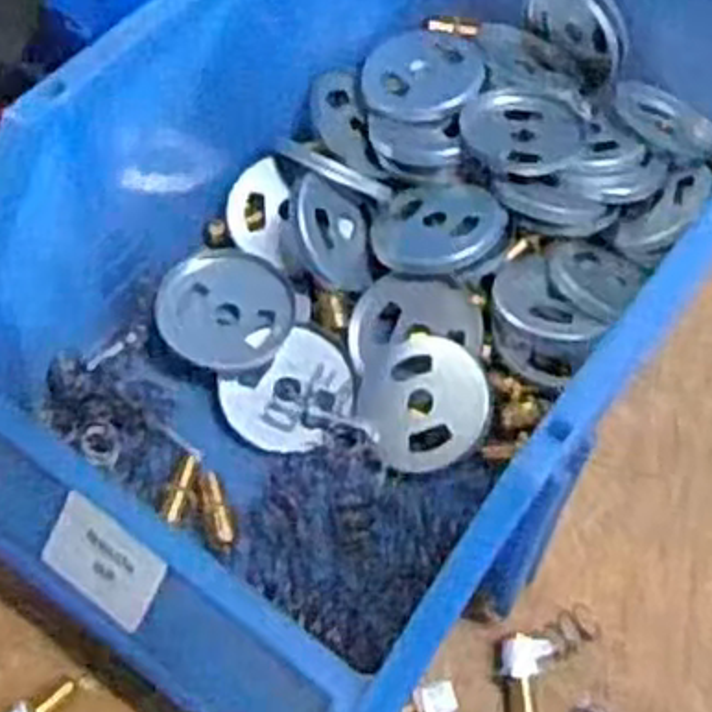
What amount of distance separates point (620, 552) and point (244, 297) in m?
0.170

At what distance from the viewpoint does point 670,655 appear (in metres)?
0.426

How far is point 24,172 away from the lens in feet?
1.249

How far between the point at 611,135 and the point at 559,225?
0.152 ft

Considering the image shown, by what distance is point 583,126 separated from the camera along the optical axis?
49.7 cm

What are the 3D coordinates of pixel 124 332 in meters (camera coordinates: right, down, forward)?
(-0.088, -0.009, 0.469)

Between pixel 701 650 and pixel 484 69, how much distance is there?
0.822 ft

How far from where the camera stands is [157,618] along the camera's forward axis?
1.249 ft

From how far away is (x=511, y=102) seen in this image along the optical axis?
499mm

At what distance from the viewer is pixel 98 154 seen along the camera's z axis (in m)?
0.406

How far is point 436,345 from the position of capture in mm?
449

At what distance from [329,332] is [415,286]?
3.8 centimetres

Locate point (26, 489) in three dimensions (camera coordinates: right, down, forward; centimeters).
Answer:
(-10.3, 4.2, 39.4)

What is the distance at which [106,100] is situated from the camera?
1.290 ft

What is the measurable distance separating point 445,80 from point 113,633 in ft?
0.858

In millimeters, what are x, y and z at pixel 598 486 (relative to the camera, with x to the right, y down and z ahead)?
(92, 49, 457)

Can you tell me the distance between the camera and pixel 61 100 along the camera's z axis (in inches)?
14.82
